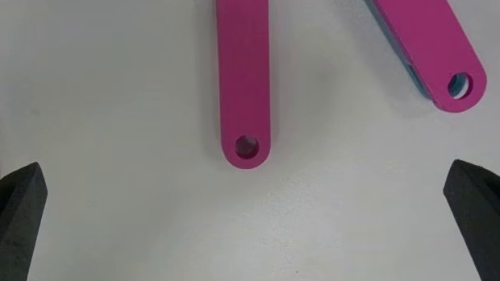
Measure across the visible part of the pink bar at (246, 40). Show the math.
Physical size ≈ 1.8 cm
Edges: (217, 42), (268, 40)
Apparent size = √((268 - 217)² + (42 - 40)²) = 51 px
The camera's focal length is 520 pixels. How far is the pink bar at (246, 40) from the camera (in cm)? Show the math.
Distance = focal length × physical size / apparent size = 520 × 1.8 / 51 = 18.4 cm
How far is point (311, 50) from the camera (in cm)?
19.1
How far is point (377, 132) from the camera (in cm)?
20.0
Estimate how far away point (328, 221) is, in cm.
21.0
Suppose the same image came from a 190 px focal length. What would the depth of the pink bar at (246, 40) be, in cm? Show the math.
Distance = focal length × physical size / apparent size = 190 × 1.8 / 51 = 6.7 cm
